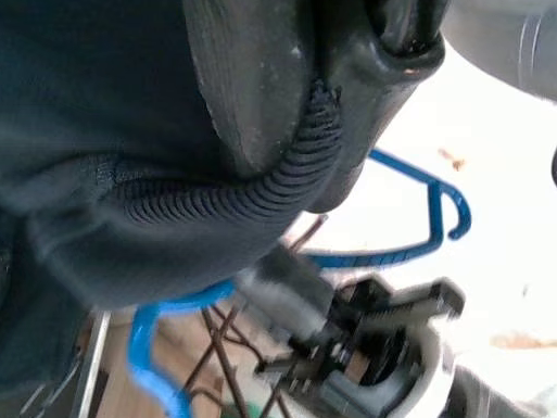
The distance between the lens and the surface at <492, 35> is 14 inches.
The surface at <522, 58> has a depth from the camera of 13 inches.
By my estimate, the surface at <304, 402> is 7 inches from the camera.
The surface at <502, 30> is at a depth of 14 inches.
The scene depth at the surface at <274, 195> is 3 inches.
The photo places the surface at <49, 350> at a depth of 22 inches.
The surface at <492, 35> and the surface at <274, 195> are 14 inches apart.
